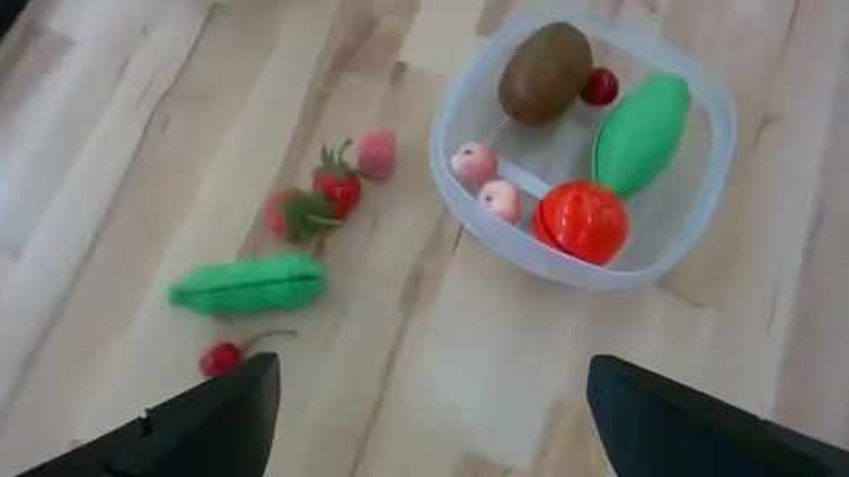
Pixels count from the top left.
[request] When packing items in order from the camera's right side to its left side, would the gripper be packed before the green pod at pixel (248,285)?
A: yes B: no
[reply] A: yes
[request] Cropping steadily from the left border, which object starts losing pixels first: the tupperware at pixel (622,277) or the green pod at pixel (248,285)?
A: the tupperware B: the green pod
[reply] B: the green pod
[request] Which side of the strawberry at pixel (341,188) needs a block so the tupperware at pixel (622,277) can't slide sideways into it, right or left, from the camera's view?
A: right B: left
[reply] A: right
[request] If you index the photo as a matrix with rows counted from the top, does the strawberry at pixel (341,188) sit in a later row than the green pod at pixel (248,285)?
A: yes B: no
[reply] B: no
